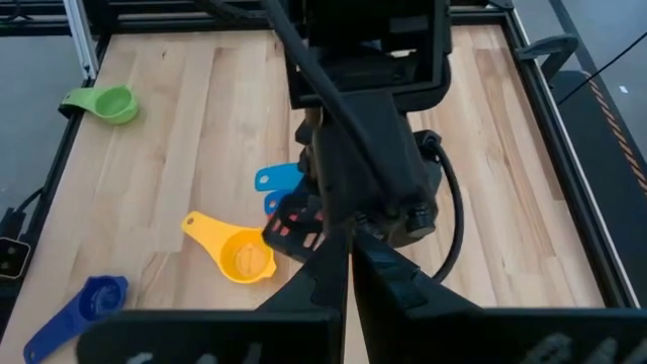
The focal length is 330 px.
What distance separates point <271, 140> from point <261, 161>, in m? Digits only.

0.039

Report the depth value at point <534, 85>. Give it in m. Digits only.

0.528

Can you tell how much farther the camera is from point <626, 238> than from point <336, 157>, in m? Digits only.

1.120

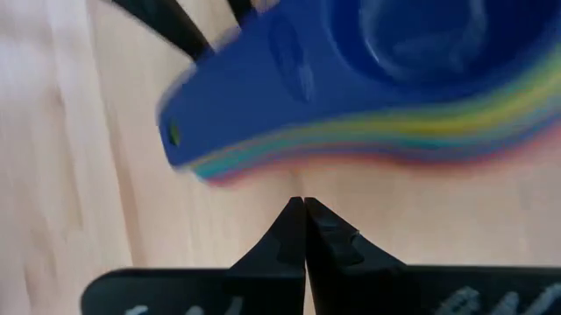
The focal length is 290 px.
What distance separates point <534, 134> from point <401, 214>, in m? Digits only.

0.062

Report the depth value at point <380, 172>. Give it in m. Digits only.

0.137

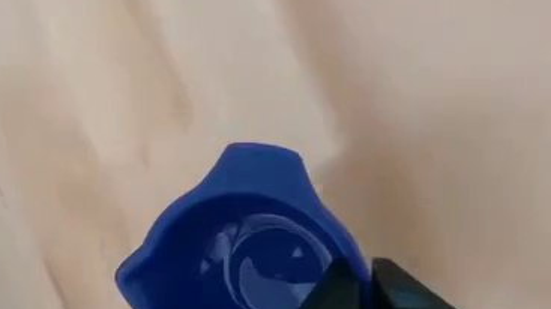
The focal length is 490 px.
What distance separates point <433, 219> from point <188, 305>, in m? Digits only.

0.079

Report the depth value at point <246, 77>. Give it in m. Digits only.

0.171

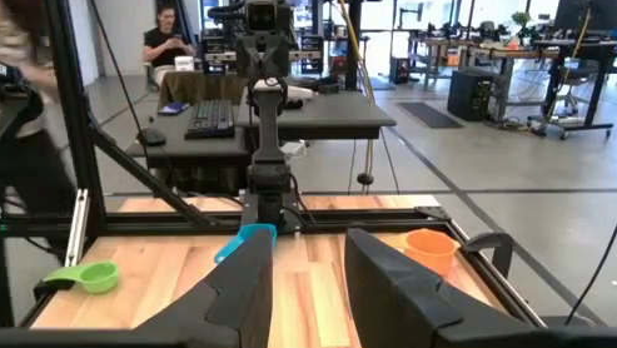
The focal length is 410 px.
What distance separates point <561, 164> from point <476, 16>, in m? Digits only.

2.530

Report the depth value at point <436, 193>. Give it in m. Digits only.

3.162

